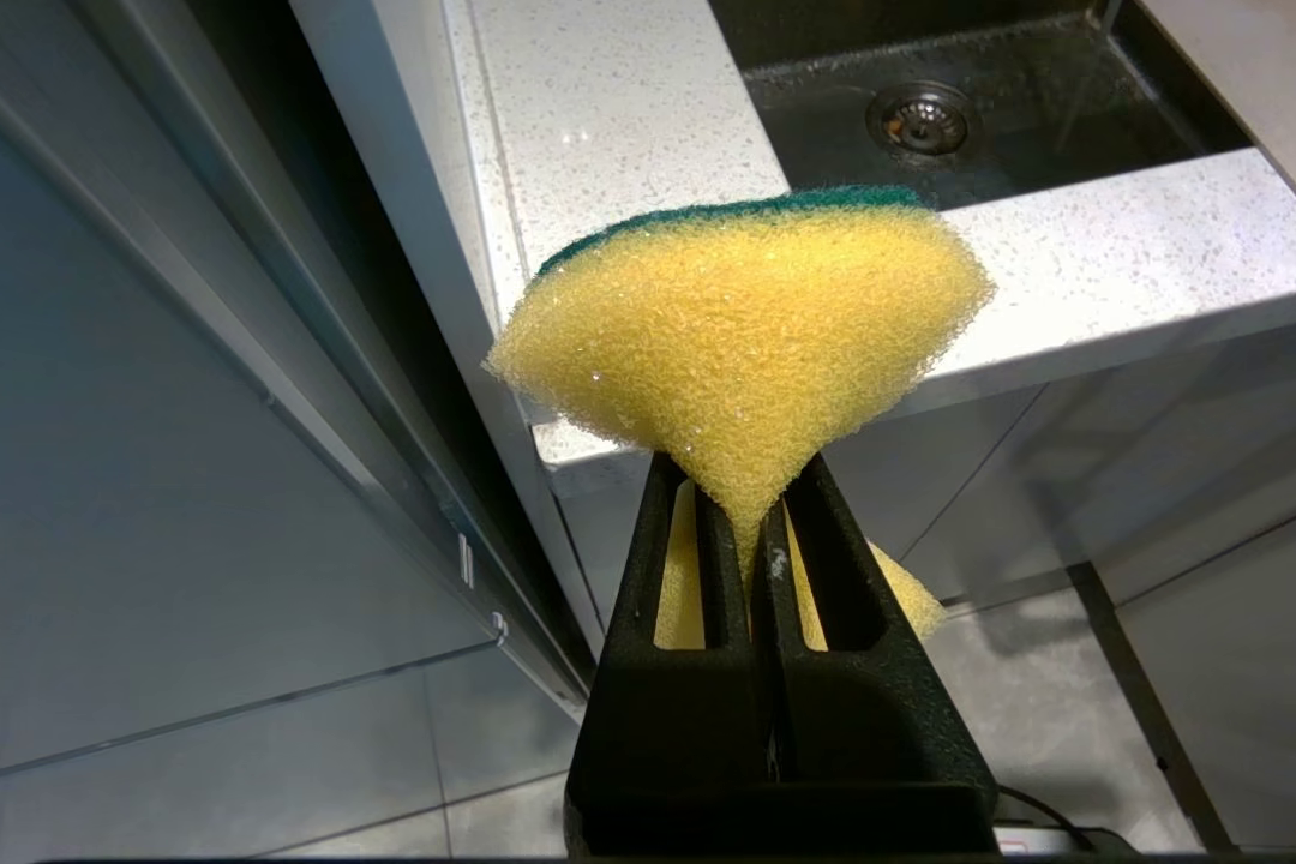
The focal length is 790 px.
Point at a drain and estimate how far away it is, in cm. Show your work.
Position in the image: (921, 118)
Opposite edges: (867, 119), (975, 119)
Size in the image = 975 − 867 = 108 px
Real size ≈ 10.5 cm
Distance from the camera = focal length × real size ÷ size in the image = 790 × 10.5 ÷ 108 = 76.8 cm
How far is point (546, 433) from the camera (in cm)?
35.9
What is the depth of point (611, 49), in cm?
47.4
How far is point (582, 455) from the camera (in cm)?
35.8
